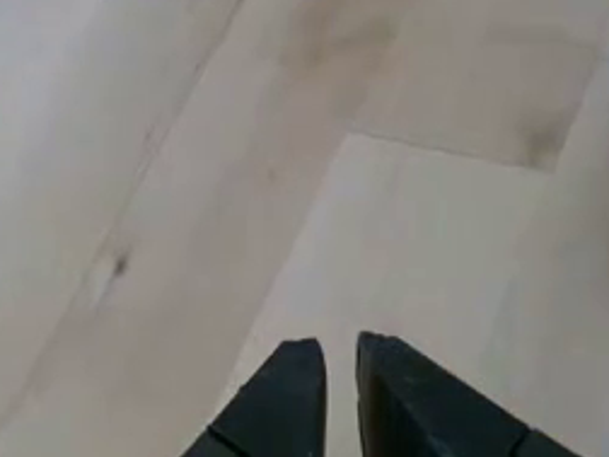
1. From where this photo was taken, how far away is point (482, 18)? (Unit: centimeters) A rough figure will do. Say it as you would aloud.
Eighteen centimetres.
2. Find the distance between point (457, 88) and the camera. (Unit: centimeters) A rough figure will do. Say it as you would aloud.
Eighteen centimetres.
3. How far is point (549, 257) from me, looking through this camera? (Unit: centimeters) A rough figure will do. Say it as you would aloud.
Fifteen centimetres.
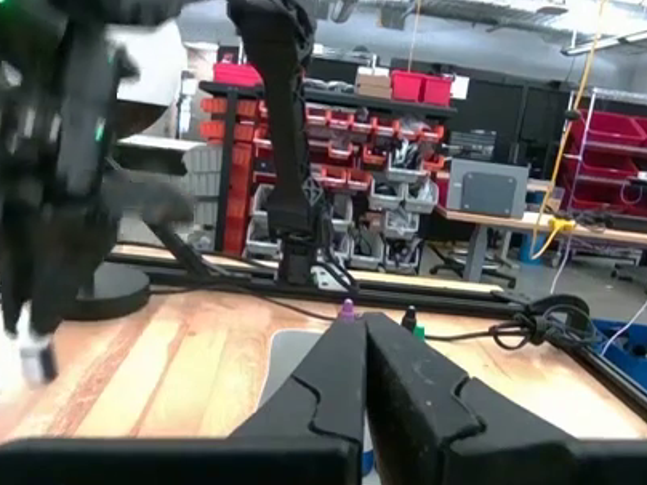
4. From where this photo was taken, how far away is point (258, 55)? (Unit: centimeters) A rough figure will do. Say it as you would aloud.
Sixty centimetres.
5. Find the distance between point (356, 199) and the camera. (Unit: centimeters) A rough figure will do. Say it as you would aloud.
Two hundred thirty-two centimetres.
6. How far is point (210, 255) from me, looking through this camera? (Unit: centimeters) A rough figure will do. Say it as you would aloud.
Ninety-one centimetres.
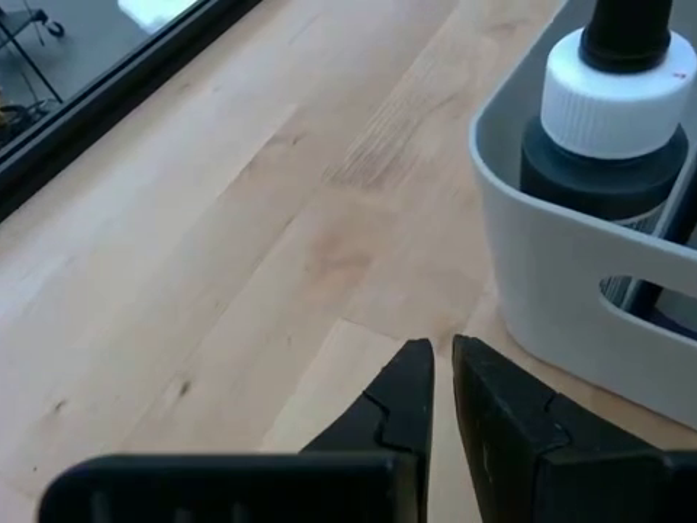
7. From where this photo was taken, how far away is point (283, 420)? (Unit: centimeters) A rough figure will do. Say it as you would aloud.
Sixteen centimetres.
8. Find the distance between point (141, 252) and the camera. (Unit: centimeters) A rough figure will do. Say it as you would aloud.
Twenty-three centimetres.
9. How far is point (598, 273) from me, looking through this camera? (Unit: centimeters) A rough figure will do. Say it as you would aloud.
Ten centimetres.
